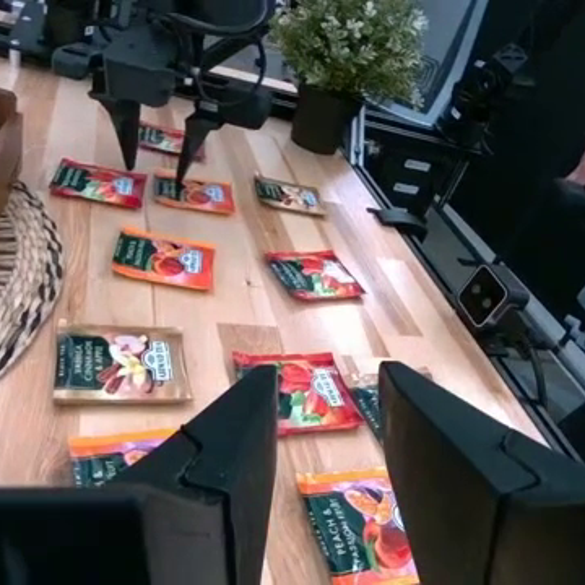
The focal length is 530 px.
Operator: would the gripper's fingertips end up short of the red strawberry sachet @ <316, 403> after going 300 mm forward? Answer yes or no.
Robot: no
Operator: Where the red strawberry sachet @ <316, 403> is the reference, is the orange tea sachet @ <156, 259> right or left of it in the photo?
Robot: left
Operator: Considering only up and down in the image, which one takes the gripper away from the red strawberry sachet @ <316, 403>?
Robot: up
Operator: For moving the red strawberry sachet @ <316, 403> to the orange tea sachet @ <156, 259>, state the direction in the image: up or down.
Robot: up
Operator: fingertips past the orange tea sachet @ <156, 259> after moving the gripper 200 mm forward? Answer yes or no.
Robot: no
